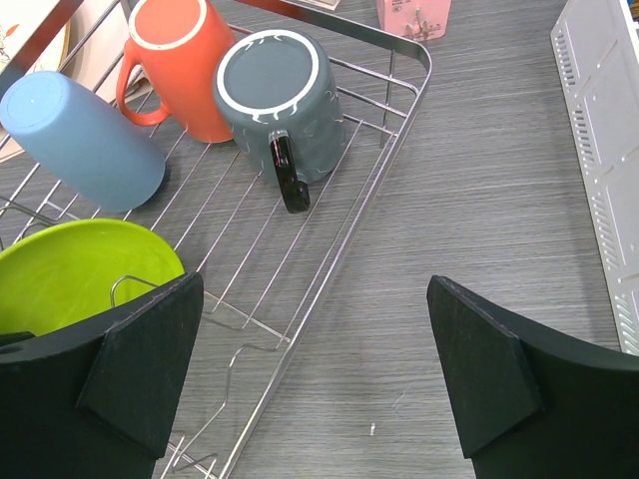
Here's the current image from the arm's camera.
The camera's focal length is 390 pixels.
Operator: Facing the same way as the lens, would the light blue mug at (85, 139) be off to your left or right?
Robot: Left
Operator: Trimming one side off the image so that the orange mug at (180, 65) stays in, which side goes, the left or right?
Robot: Right
Operator: Where, right or left, would the light blue mug at (85, 139) be in a top-bottom flipped copy of the picture?
Robot: Left
Operator: If I pad the canvas so the orange mug at (180, 65) ends up centred, which side needs no padding, left or right?
Robot: Right
Operator: If a horizontal line sweeps down the photo from its top edge, which would it touch first, the light blue mug at (85, 139) or the orange mug at (180, 65)?
Robot: The orange mug
